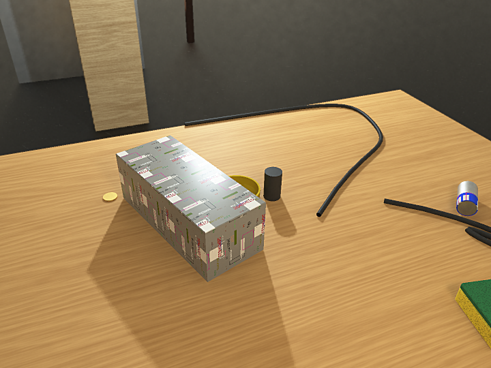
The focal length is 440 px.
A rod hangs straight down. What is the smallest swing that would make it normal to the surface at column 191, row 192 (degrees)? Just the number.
0
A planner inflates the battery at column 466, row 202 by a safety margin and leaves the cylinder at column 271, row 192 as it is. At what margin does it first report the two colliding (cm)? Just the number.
23.7
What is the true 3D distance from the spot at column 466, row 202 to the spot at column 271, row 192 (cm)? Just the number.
26.0
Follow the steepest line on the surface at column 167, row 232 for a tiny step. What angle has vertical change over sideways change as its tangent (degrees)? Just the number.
90
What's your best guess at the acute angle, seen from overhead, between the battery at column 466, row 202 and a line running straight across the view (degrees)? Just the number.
66
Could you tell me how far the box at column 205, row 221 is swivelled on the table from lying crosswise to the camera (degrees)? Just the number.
50
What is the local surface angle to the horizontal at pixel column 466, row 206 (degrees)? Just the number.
90
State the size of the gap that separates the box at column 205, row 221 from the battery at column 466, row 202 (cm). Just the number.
27.3
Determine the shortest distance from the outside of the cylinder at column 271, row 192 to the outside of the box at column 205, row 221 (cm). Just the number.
7.1
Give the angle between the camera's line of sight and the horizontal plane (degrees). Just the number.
35
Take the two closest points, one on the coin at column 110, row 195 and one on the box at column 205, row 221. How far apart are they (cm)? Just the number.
0.9
